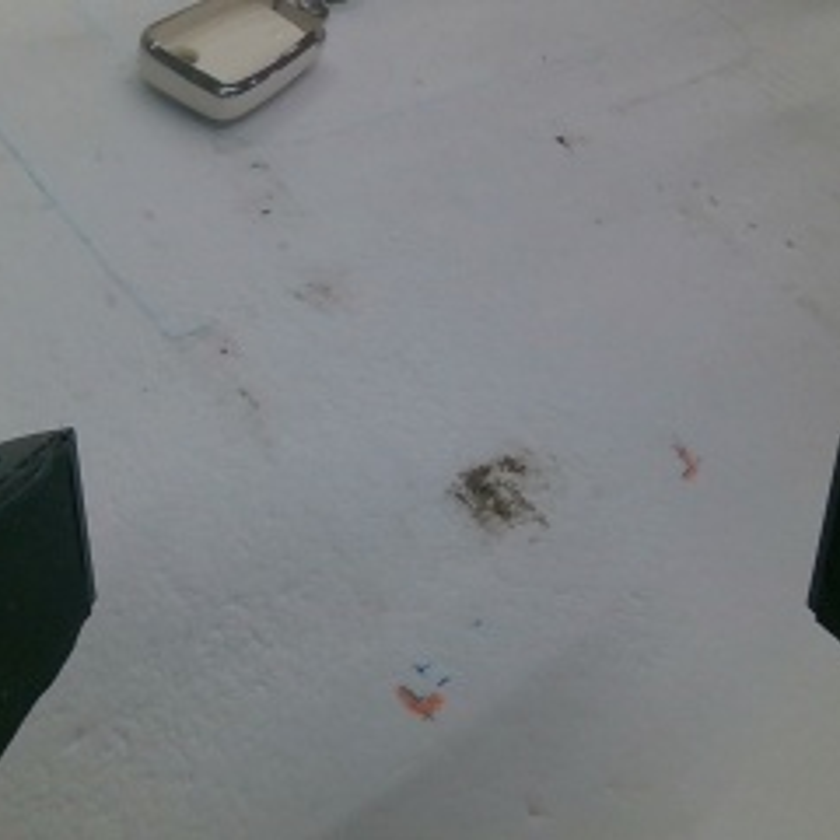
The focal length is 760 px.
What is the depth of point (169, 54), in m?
0.237
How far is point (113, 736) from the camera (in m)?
0.138
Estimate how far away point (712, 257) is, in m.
0.256
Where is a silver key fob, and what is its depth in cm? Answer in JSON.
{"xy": [229, 50], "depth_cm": 25.3}
